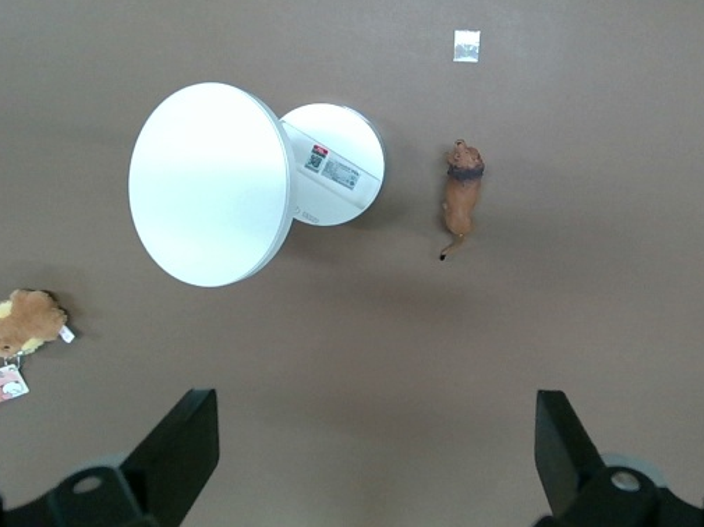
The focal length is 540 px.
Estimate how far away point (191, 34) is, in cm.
52.5
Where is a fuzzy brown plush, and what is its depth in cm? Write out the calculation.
Location: (16, 325)
Opposite edges: (5, 301), (35, 348)
Apparent size = sqrt((35 - 5)^2 + (348 - 301)^2) = 56 px
Actual size: about 5.6 cm
Distance from the camera = focal length * actual size / apparent size = 540 * 5.6 / 56 = 54.0 cm
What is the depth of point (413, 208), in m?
0.553
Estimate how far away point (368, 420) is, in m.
0.595
